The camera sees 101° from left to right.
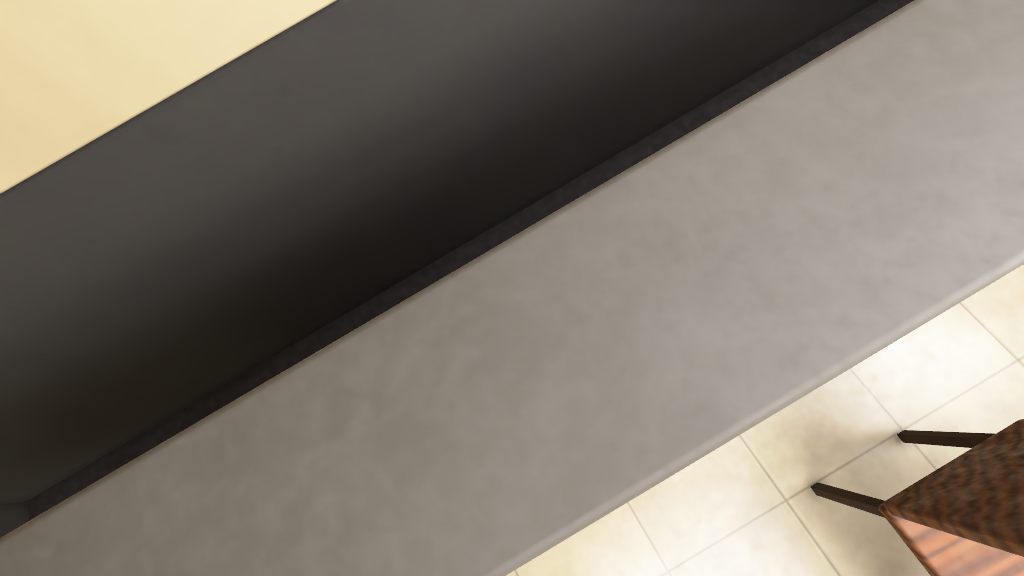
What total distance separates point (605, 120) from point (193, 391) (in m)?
2.09

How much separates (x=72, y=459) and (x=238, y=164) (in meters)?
1.78

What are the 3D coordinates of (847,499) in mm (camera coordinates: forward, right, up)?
(1324, 1051, -662)

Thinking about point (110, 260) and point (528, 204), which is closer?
point (110, 260)

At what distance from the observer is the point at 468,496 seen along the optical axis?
1.994ft

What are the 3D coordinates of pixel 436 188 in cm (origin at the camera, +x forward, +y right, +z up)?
(150.6, -26.9, 35.5)

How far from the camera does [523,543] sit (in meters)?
0.58

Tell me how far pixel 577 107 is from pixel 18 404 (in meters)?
2.10

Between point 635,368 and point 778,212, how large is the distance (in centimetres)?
33.3

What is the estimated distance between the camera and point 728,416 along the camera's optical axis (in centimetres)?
58.6

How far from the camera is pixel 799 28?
1.84 m

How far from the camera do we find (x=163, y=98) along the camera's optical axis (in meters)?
0.84

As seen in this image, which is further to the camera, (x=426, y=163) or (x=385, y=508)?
(x=426, y=163)

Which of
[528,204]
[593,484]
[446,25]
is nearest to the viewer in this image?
[593,484]

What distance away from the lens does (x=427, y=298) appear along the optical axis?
2.321 ft

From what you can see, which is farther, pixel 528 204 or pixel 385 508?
pixel 528 204

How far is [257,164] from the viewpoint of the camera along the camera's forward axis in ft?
3.49

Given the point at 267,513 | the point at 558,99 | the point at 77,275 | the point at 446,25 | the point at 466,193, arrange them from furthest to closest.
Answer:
the point at 466,193
the point at 558,99
the point at 77,275
the point at 446,25
the point at 267,513

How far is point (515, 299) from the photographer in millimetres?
683

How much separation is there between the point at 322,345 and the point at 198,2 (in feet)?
4.71

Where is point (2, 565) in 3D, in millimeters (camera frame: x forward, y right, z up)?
(688, -829, -451)

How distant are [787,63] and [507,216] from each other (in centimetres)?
148.4

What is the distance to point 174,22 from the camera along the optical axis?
74.5 centimetres
